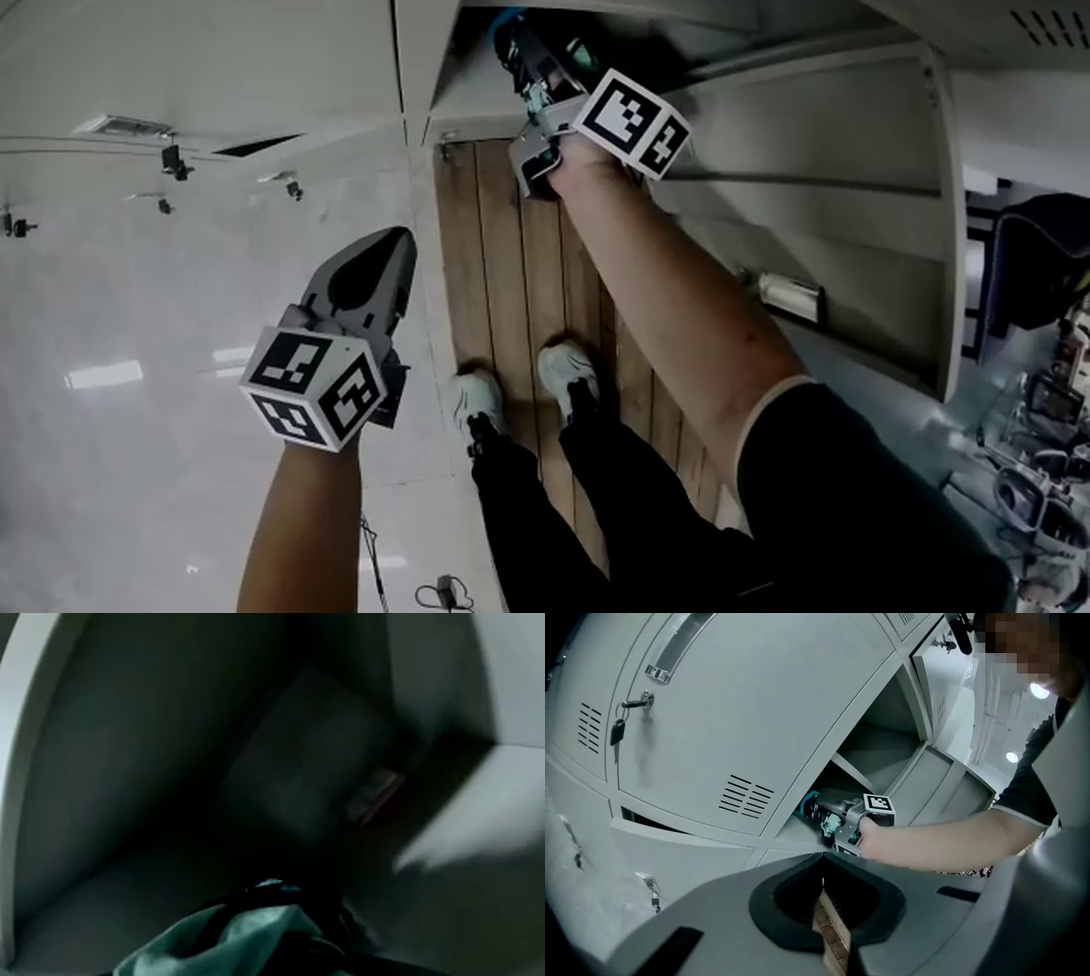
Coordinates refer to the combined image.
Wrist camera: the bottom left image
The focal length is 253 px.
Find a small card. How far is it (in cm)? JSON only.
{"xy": [370, 795], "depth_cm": 28.3}
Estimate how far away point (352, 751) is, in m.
0.347
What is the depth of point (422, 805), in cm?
21.8
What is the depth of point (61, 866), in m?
0.154
